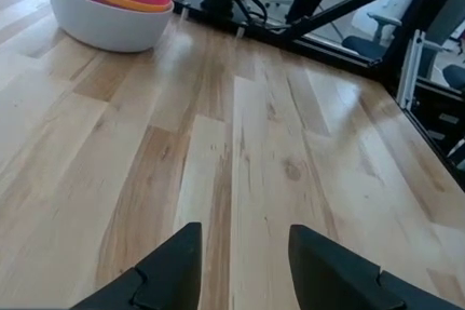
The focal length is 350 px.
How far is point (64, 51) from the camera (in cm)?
40.1
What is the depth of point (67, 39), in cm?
42.7
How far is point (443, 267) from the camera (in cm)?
31.6
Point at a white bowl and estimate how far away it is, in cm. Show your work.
Pixel: (118, 29)
Endpoints: (53, 10), (159, 35)
Span in pixels = √((159 − 53)² + (35 − 10)²) = 109 px
True span ≈ 12.8 cm
Depth = focal length × true span / span in pixels = 350 × 12.8 / 109 = 41.1 cm
